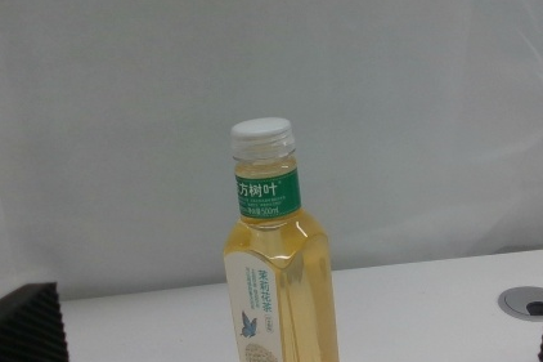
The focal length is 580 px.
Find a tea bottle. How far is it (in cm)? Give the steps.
Pixel: (279, 318)
Opposite edges: (224, 264), (329, 254)
Apparent size = √((329 - 224)² + (264 - 254)²) = 105 px
True size ≈ 6.9 cm
Depth = focal length · true size / apparent size = 580 · 6.9 / 105 = 38.1 cm
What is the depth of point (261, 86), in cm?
56.4
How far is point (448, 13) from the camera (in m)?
0.553
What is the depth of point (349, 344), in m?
0.477
